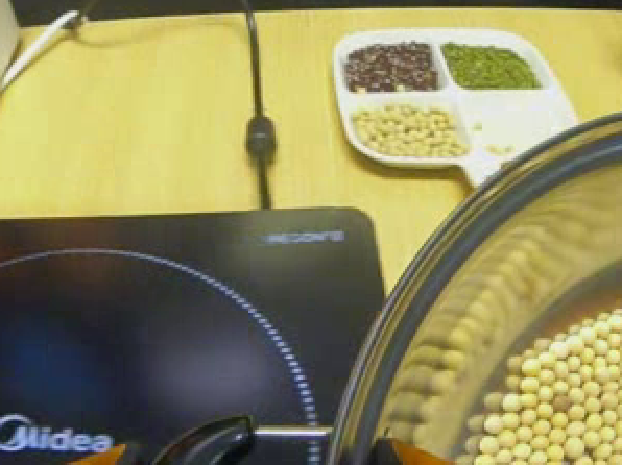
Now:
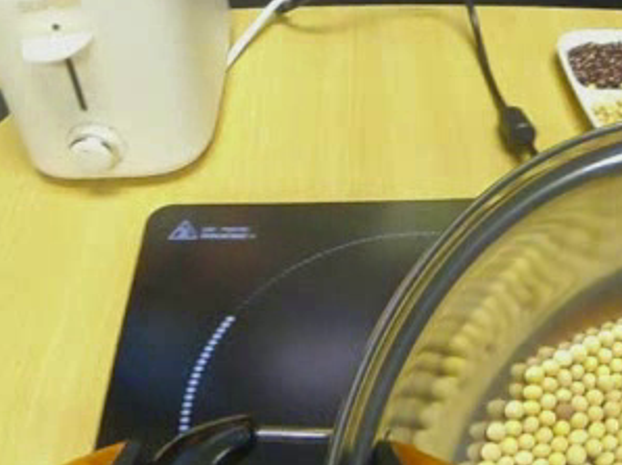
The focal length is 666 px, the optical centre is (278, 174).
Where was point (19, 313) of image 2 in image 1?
out of view
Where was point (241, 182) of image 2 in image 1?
out of view
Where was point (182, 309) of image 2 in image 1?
out of view
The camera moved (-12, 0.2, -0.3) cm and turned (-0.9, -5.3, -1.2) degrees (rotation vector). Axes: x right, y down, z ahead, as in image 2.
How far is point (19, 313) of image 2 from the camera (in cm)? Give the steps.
Match in image 1: out of view, so can't triangulate
Depth by eye ≈ 31.3 cm
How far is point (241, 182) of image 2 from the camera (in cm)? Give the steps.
Match in image 1: out of view, so can't triangulate
Depth by eye ≈ 38.4 cm
